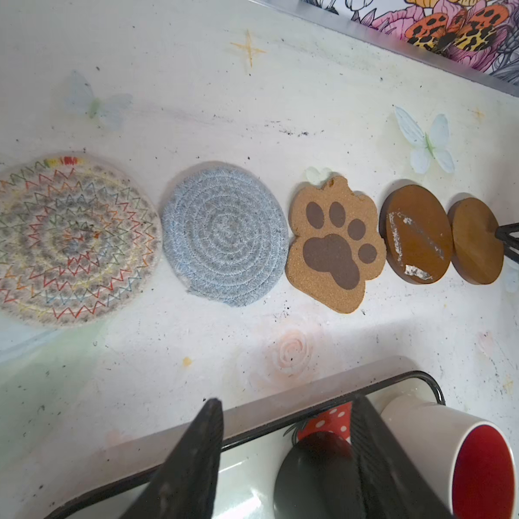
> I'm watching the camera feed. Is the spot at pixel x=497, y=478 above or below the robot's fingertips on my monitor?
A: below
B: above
A
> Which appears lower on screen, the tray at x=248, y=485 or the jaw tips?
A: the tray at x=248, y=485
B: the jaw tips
A
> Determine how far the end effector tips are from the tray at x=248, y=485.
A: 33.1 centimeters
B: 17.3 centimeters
B
